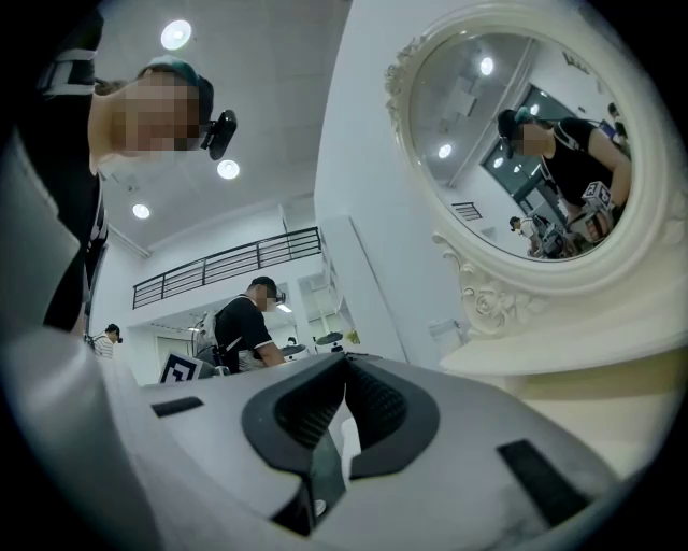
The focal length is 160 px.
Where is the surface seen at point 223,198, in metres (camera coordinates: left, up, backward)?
(3.688, 2.186, -3.979)

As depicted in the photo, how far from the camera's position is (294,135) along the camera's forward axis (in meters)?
3.48

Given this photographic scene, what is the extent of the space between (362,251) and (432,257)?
0.72 metres

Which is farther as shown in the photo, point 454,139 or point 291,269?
point 291,269

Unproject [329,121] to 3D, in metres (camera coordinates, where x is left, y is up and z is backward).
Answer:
(0.146, 1.446, -1.226)

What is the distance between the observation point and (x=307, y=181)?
4737 millimetres

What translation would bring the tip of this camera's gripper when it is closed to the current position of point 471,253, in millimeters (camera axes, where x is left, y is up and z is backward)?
(-308, 94, -218)

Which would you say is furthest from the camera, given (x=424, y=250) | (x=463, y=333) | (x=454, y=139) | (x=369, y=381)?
(x=424, y=250)

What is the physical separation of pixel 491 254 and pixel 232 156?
535.4 centimetres

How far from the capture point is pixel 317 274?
3692 mm

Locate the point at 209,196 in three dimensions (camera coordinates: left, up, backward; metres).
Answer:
(4.039, 2.212, -3.720)

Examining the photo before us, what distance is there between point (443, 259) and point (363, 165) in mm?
757

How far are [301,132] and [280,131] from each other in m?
0.58

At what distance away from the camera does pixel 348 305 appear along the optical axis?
41.16 inches

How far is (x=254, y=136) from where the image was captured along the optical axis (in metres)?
3.09

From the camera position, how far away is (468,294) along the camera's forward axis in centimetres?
36.6

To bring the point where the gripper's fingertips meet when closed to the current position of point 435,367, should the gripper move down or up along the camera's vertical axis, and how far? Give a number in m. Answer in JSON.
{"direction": "down", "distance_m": 0.400}

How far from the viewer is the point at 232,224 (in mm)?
4297

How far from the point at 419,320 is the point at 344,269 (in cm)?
62.5

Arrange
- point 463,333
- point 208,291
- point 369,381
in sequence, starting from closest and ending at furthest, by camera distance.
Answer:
point 369,381 → point 463,333 → point 208,291

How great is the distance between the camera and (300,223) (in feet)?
15.36

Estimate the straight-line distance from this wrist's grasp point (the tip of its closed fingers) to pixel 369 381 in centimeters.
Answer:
3.6

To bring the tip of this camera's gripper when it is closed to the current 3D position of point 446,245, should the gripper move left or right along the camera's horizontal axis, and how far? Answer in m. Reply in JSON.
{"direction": "right", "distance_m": 0.294}

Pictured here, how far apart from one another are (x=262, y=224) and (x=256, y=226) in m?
0.20

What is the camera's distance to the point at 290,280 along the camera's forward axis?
3534 mm

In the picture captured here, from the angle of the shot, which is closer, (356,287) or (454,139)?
(454,139)

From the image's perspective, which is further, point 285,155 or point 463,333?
point 285,155
